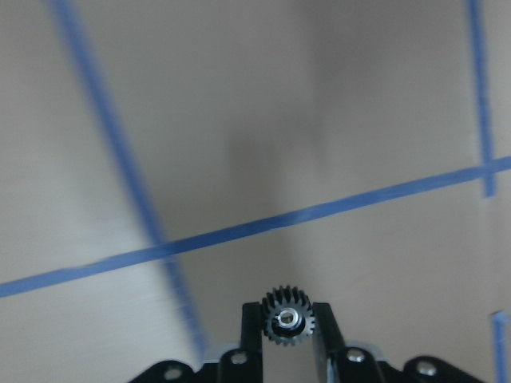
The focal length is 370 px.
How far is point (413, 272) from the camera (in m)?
0.285
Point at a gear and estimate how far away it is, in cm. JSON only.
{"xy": [288, 315], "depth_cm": 14.7}
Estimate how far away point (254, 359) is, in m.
0.112
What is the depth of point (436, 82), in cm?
24.7
